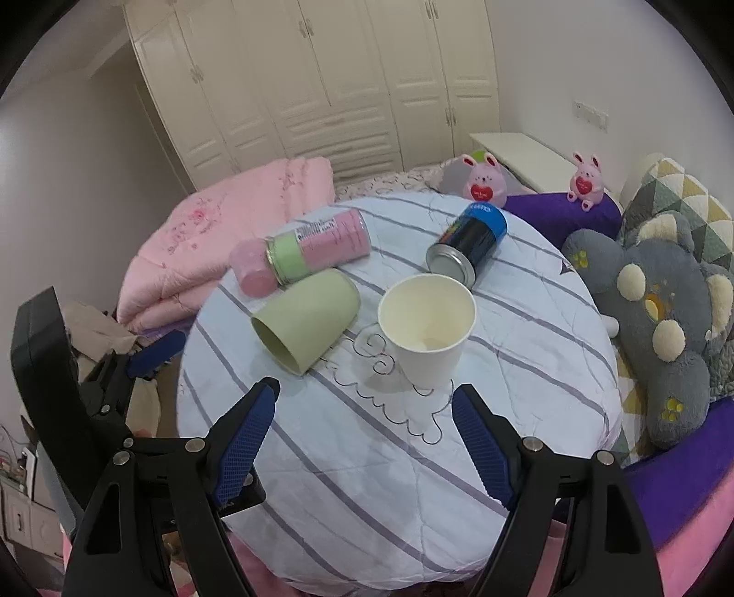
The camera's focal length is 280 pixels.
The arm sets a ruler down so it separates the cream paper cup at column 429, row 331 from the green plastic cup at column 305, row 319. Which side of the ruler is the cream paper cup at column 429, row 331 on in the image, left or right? right
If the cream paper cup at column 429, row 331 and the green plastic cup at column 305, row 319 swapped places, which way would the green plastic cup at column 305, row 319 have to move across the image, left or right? right
